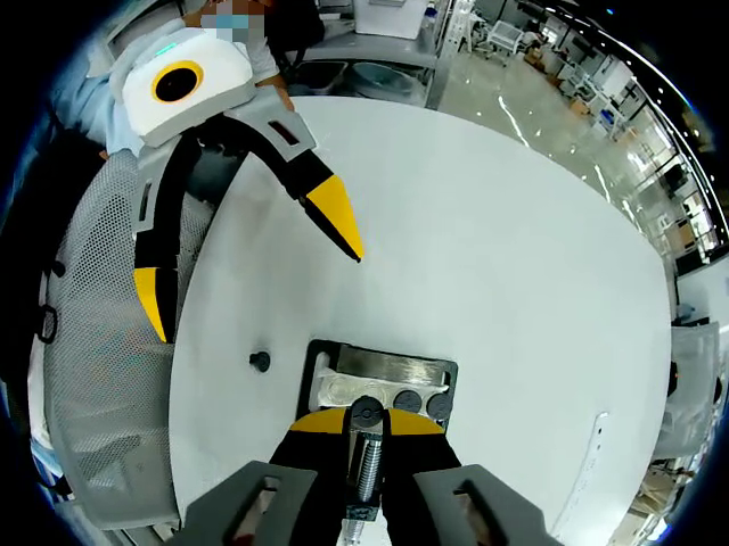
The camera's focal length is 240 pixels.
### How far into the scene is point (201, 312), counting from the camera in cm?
20.5 cm

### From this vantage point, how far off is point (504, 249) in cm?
24.4 cm

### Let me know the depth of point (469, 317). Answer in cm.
22.1 cm

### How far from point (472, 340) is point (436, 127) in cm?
30.4 cm

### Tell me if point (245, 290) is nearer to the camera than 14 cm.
No

